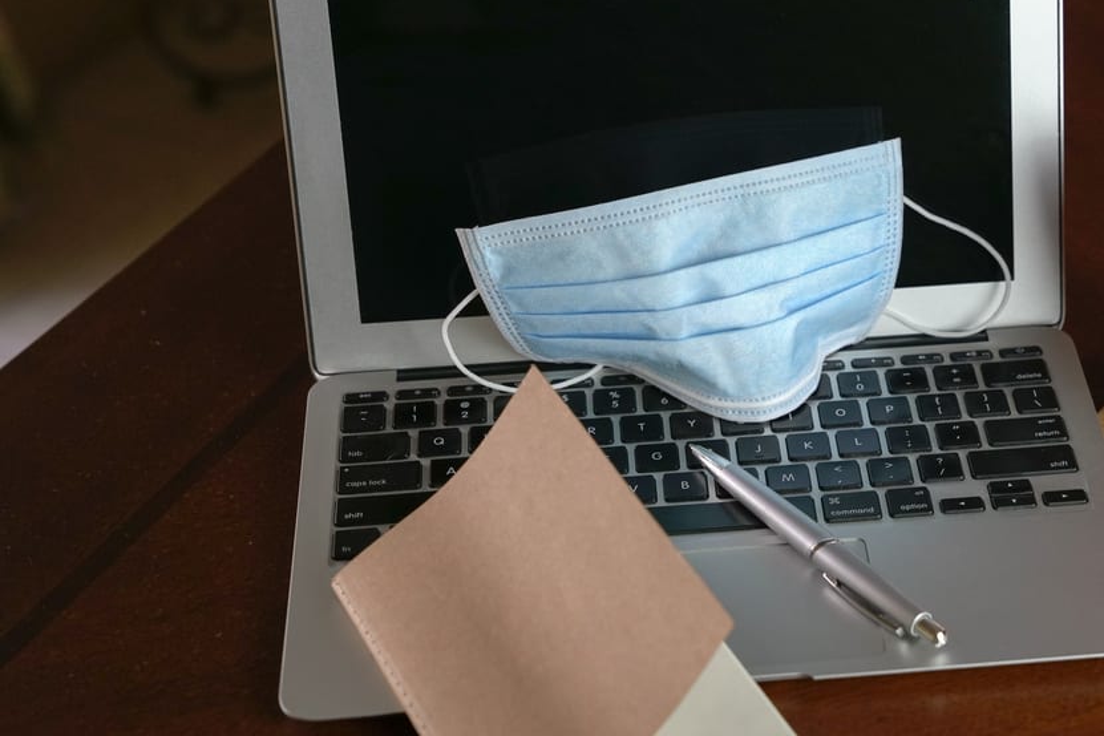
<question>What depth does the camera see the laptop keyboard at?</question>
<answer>Somewhere near 80.5 centimetres.</answer>
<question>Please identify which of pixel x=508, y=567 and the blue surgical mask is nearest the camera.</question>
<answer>Pixel x=508, y=567 is nearer.</answer>
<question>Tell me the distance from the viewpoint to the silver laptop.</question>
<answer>The camera is 84.1 centimetres from the silver laptop.</answer>
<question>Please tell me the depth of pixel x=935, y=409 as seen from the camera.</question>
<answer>82.1 centimetres.</answer>
